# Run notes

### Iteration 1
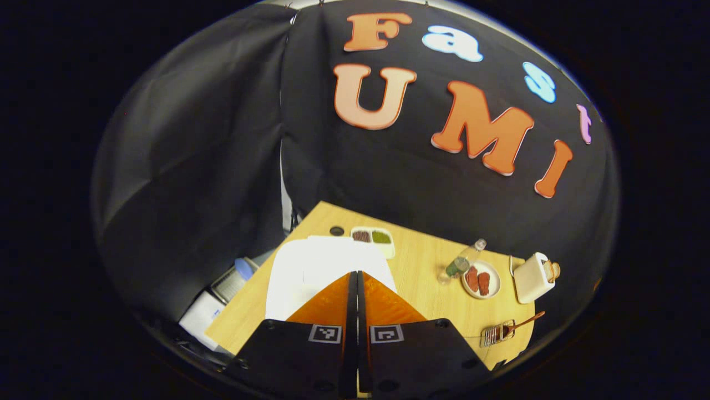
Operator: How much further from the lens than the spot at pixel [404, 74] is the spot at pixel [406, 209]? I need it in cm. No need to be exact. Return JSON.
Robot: {"result_cm": 32}

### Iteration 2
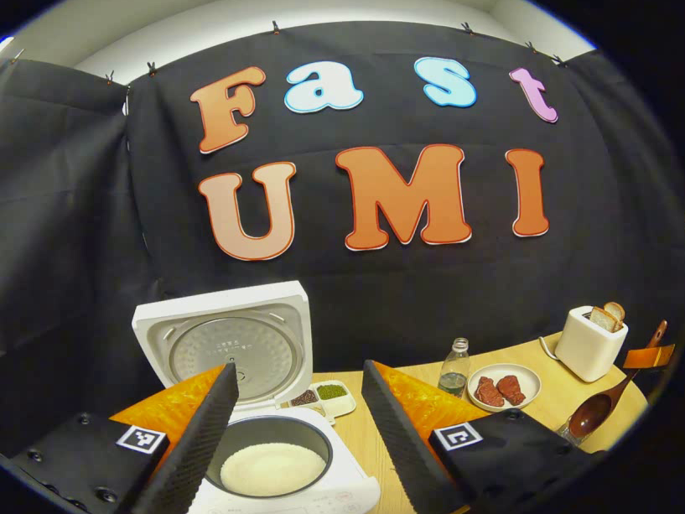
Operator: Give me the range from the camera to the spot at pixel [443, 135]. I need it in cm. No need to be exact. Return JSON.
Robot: {"result_cm": 65}
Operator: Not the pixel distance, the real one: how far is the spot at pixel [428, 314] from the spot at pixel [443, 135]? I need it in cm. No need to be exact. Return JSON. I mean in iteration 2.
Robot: {"result_cm": 58}
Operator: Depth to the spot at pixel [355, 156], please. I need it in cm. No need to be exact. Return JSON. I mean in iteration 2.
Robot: {"result_cm": 67}
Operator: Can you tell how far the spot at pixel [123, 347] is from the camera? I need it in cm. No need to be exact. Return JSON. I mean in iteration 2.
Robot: {"result_cm": 60}
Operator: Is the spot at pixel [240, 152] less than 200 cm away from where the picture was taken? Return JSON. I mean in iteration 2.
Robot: {"result": true}
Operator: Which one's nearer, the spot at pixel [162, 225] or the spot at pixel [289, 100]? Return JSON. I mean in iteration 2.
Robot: {"result": "spot at pixel [289, 100]"}
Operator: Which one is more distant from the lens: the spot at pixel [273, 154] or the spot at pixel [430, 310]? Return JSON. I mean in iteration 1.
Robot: {"result": "spot at pixel [273, 154]"}
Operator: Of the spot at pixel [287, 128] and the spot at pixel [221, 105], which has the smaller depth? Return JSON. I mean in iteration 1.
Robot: {"result": "spot at pixel [221, 105]"}
